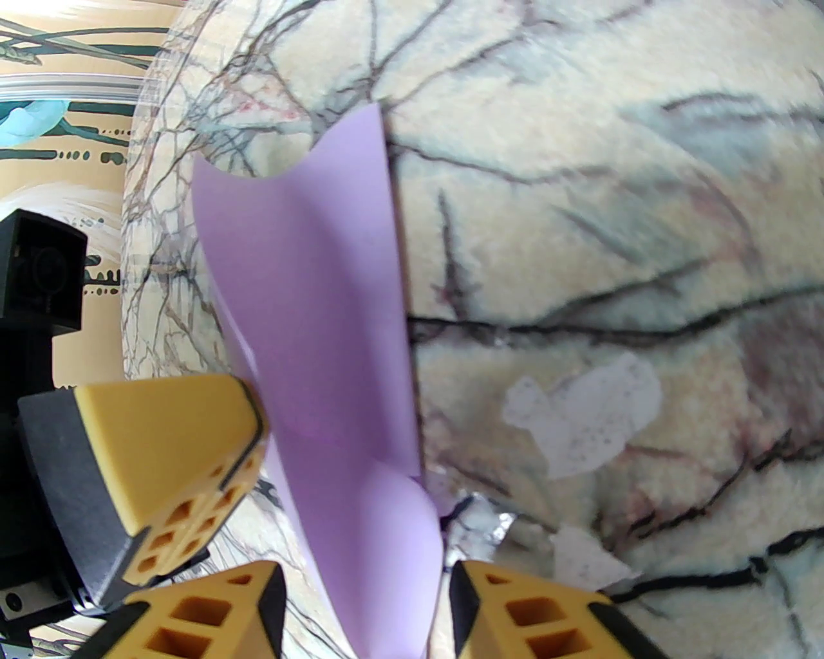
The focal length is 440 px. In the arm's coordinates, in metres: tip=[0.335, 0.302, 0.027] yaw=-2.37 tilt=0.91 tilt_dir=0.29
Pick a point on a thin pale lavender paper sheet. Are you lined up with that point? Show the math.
Thin pale lavender paper sheet: at (333, 211)
Where the gripper would land if lowered vertically: (452, 513)
Gap right in the image ≈ -0.046 m
Gap up in the image ≈ 0.082 m
Image right, in the arm's axes = (cos(yaw), sin(yaw)) = (cos(-2.37), sin(-2.37)) = (-0.717, -0.697)
Image up, in the arm's axes = (-sin(yaw), cos(yaw)) = (0.697, -0.717)
Move = gap right × image right + gap up × image up = -0.046 × (-0.717, -0.697) + 0.082 × (0.697, -0.717) = (0.090, -0.027) m
New position = tip + move = (0.335, 0.302) + (0.090, -0.027) = (0.425, 0.275) m
Length of the move = √(0.090² + (-0.027)²) = 0.094 m
Lined up (within 0.02 m)? 0.094 ≥ 0.02, so no
